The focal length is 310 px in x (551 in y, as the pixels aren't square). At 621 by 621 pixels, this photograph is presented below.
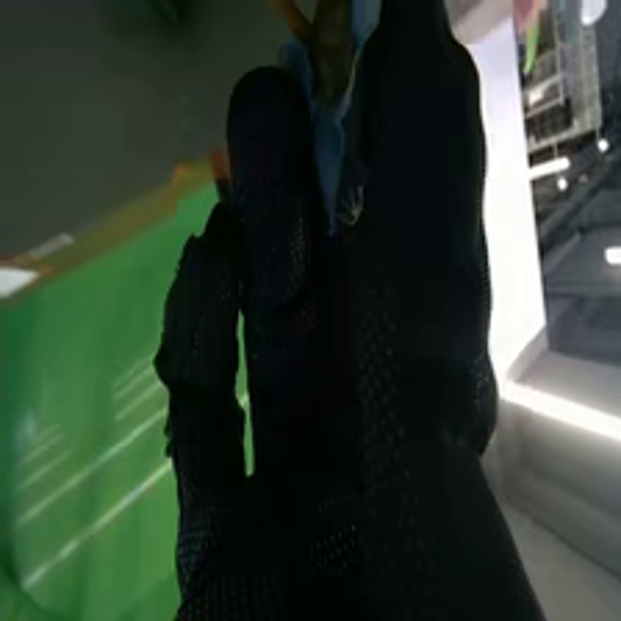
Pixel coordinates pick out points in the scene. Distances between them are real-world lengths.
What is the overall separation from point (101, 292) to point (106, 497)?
418 millimetres

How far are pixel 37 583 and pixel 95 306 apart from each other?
0.547 metres

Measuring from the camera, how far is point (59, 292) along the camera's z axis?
3.385 feet

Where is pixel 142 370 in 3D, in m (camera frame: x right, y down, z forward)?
(-0.634, 0.130, 1.157)

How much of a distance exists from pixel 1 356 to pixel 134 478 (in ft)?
1.479

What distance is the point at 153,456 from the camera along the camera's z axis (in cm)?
118.2

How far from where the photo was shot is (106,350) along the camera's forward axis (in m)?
1.103

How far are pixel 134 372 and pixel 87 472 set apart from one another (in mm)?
242

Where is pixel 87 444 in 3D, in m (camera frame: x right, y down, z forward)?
(-0.793, 0.270, 1.087)

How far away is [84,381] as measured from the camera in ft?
3.534

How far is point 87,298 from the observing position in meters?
1.068

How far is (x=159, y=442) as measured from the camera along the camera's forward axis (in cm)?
118.8

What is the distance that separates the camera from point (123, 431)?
113.6 centimetres

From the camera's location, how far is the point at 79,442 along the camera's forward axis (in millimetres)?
1076
